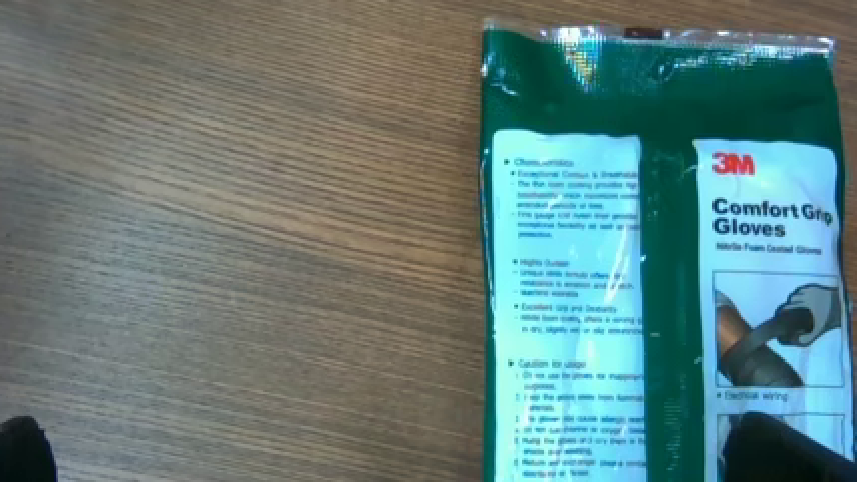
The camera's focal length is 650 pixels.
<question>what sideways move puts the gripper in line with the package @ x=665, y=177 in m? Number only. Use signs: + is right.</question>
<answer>+0.096</answer>
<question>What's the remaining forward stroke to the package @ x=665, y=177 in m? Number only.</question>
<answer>0.142</answer>
